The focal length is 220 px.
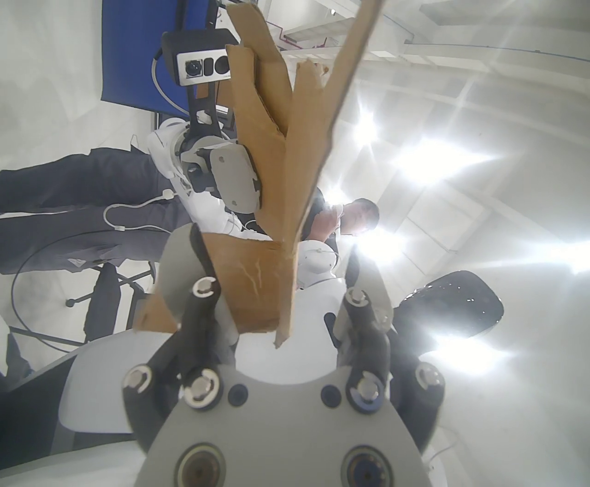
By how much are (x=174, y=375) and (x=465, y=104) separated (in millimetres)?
5965

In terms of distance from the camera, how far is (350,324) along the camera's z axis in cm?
8.2

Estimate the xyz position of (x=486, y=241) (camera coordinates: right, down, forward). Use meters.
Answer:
(3.624, -0.032, 3.823)

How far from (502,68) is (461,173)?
1.860 meters

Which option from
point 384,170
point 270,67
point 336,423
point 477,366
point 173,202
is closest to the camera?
point 336,423

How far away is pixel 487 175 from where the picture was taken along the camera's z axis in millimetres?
3877

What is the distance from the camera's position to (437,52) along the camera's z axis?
12.984 feet

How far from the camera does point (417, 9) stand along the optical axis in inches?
158.85

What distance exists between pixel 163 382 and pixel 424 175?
5.796m

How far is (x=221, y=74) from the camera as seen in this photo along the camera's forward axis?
21.0 centimetres

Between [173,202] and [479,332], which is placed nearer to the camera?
[479,332]

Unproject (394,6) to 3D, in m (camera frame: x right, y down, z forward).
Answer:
(2.239, -4.904, 4.131)

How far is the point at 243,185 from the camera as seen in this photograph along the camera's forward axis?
6.97 inches

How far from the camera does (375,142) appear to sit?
218.86 inches

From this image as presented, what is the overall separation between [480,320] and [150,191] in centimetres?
105.4

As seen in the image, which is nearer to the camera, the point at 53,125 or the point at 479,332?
the point at 53,125

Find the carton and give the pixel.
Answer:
[276,152]

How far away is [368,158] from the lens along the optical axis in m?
5.732
